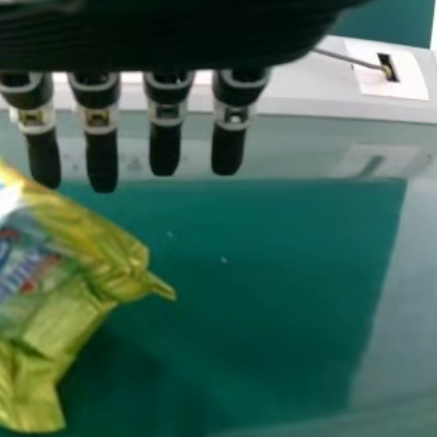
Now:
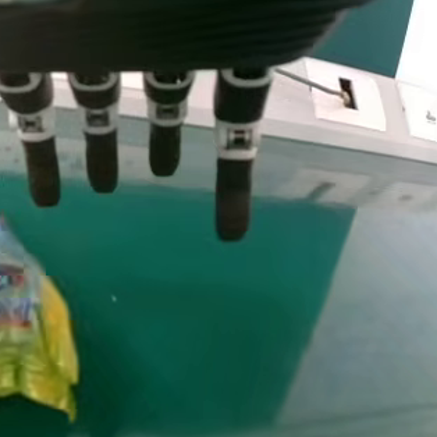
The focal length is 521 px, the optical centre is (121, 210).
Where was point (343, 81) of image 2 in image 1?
[382, 56]
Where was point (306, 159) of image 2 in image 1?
[357, 135]
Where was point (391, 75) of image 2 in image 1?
[426, 47]
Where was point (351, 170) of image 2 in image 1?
[401, 141]
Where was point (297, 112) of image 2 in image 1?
[341, 90]
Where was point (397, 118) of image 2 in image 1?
out of view
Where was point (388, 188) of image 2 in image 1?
out of view
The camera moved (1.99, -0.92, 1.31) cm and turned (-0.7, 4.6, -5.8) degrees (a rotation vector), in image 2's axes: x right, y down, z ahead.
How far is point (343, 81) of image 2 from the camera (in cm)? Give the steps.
In image 1: (382, 56)
Lens distortion: too large to triangulate
Depth ≈ 62.4 cm
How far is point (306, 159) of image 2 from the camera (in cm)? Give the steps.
In image 1: (357, 135)
Lens distortion: too large to triangulate
Depth ≈ 49.4 cm
